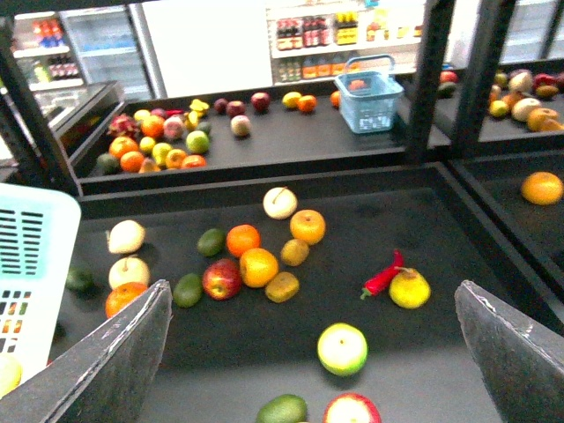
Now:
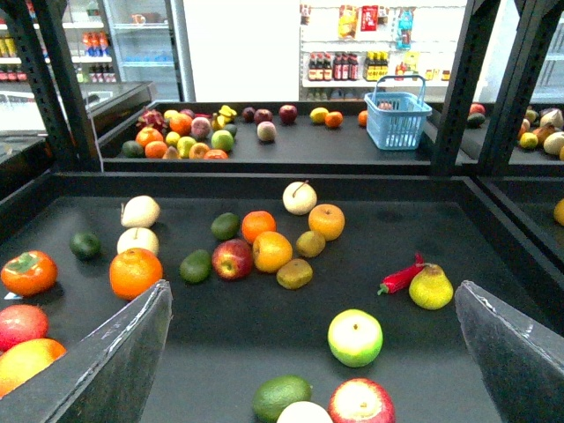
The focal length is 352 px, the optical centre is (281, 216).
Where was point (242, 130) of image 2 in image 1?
[216, 125]
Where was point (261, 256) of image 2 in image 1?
[248, 275]
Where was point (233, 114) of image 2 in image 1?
[205, 107]
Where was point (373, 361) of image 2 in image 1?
[360, 368]
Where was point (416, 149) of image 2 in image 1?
[391, 129]
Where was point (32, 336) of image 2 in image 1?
hidden
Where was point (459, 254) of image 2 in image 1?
[435, 245]
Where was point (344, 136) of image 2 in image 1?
[318, 120]
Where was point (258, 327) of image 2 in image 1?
[253, 345]
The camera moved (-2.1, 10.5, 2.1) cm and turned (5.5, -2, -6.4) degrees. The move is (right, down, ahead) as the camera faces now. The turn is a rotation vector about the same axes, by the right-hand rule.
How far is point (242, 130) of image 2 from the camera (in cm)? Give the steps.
In image 1: (216, 125)
Lens distortion: small
Without the rotation = (216, 125) rotated by (-5.5, 2, 6.4) degrees = (238, 155)
Shift in y = 155 - 130 = 25 px
Pixels from centre = 155 - 216 = -61 px
Depth = (focal length × move down - pixels from centre × move ahead) / shift = (352 × 10.5 - (-61) × 2.1) / 25 = (3696 - (-128.1)) / 25 = 3824.1 / 25 = 153.0 cm
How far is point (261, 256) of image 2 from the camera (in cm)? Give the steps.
In image 1: (248, 275)
Lens distortion: small
Without the rotation = (248, 275) rotated by (-5.5, 2, 6.4) degrees = (251, 307)
Shift in y = 307 - 256 = 51 px
Pixels from centre = 307 - 216 = 91 px
Depth = (focal length × move down - pixels from centre × move ahead) / shift = (352 × 10.5 - 91 × 2.1) / 51 = (3696 - 191.1) / 51 = 3504.9 / 51 = 68.7 cm
